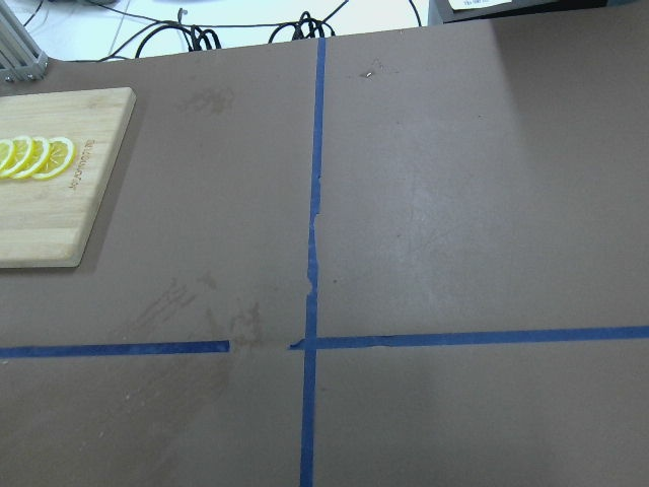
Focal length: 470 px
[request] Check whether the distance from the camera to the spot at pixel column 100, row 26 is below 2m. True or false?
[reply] True
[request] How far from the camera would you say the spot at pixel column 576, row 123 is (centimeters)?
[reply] I'd estimate 47.9cm.
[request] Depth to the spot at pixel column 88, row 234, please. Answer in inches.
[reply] 19.0in or so.
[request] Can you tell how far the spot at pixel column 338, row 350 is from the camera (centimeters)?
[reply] 39.2cm from the camera.
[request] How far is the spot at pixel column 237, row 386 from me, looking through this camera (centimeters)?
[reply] About 38.8cm from the camera.
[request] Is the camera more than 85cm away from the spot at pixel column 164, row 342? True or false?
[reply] False
